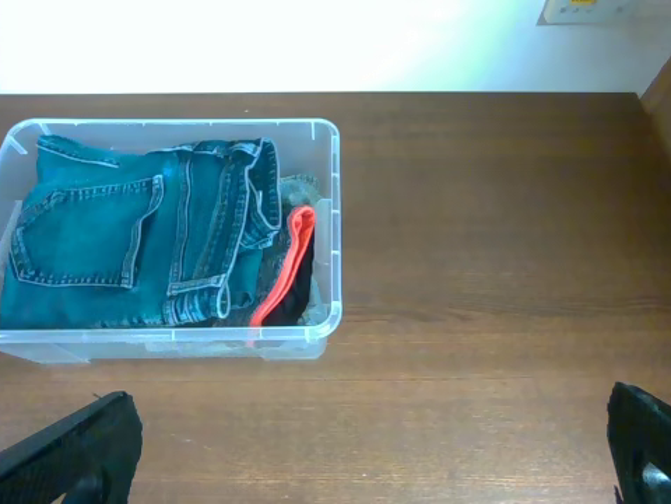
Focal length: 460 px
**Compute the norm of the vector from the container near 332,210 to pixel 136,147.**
0.276 metres.

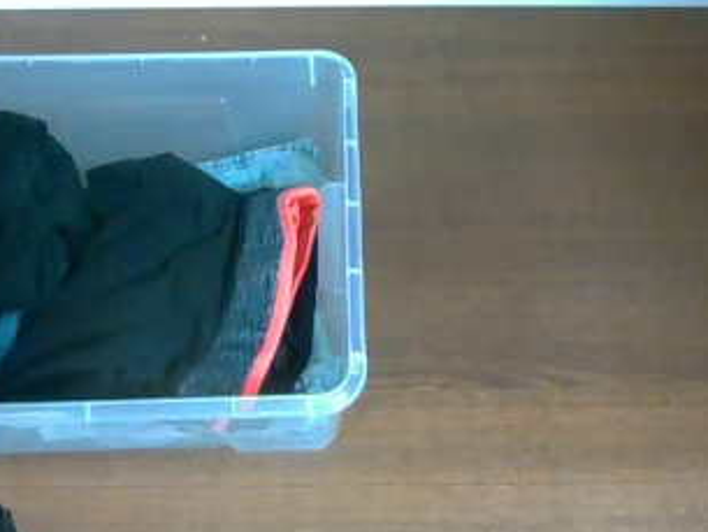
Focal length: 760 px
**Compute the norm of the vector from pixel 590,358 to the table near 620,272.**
0.087 metres.

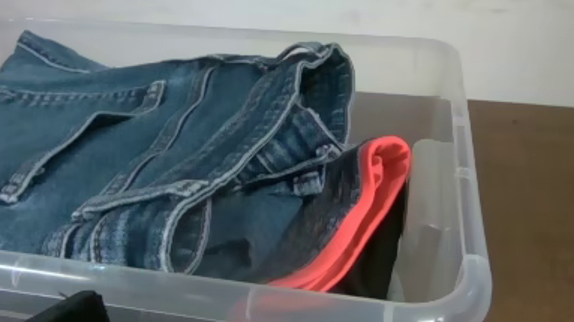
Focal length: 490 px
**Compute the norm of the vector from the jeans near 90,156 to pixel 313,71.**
0.147 metres.

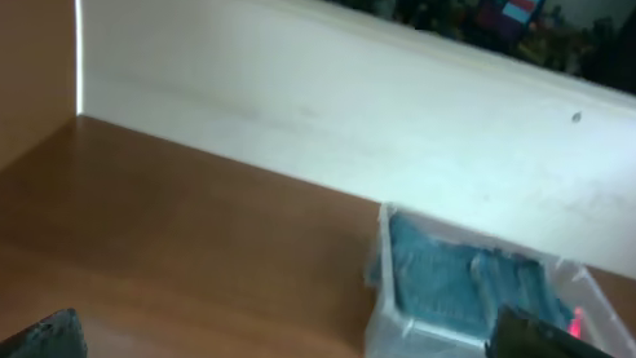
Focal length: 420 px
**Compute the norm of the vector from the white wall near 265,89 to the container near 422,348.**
0.591 metres.

